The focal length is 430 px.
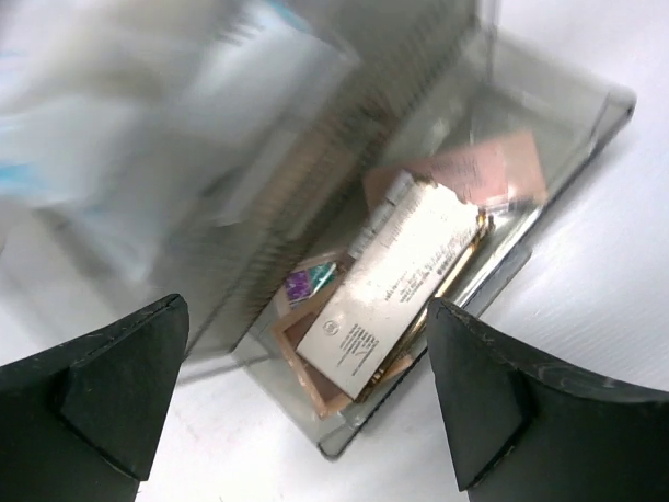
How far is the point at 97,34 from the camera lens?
0.129 meters

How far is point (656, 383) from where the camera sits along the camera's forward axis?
0.759ft

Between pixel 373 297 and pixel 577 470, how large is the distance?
18.3 cm

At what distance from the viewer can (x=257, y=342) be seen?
12.01 inches

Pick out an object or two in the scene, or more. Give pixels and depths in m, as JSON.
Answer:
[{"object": "peach palette", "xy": [318, 379], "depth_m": 0.260}]

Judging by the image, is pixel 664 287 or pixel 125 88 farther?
pixel 664 287

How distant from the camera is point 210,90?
14.8 cm

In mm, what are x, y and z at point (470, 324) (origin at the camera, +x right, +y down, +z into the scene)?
(35, 19, 112)

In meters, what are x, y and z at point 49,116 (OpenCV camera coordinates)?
(-0.086, -0.041, 0.126)

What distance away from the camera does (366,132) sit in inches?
8.13

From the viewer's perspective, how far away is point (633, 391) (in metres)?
0.068

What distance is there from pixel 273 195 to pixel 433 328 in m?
0.080

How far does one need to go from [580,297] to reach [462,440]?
17.4 cm

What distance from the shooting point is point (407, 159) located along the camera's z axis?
0.284 m

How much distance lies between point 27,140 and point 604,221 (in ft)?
0.898

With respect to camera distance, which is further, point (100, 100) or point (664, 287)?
point (664, 287)

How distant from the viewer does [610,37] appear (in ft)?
0.836

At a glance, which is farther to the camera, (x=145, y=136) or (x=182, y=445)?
(x=182, y=445)
